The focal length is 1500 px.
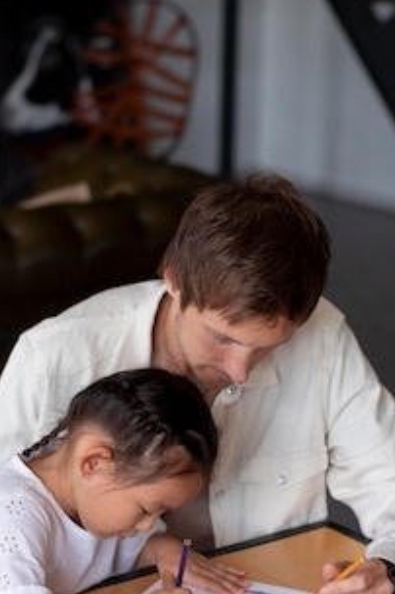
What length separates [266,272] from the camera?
2121 mm

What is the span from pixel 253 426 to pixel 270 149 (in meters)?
7.45

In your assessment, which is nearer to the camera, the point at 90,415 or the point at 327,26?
the point at 90,415

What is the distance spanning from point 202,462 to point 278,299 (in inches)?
10.0

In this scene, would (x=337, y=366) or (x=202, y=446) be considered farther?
(x=337, y=366)

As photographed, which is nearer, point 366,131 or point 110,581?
point 110,581

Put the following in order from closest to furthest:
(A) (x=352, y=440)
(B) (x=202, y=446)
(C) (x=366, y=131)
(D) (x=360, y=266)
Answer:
(B) (x=202, y=446) → (A) (x=352, y=440) → (D) (x=360, y=266) → (C) (x=366, y=131)

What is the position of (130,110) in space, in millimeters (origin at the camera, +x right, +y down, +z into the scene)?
(-395, -1095, 8965)

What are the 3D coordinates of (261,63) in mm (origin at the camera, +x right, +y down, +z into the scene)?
(411, -1500, 9798)

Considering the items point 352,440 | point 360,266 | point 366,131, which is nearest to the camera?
point 352,440

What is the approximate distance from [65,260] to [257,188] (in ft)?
7.24

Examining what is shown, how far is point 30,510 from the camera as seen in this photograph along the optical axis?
82.5 inches

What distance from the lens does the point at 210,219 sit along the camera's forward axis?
2168 millimetres

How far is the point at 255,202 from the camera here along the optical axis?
7.14 feet

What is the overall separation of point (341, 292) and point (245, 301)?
4.96m

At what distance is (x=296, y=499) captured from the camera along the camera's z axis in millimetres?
2516

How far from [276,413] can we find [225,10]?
6.42 meters

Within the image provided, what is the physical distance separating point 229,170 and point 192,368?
6392 millimetres

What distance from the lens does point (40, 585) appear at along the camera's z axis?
6.55ft

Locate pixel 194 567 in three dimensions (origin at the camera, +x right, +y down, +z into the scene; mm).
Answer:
(-5, 397, 2190)

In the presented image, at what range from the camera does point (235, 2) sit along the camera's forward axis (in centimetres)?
861

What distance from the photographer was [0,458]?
2.33 m

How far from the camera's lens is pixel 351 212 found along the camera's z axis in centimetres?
884
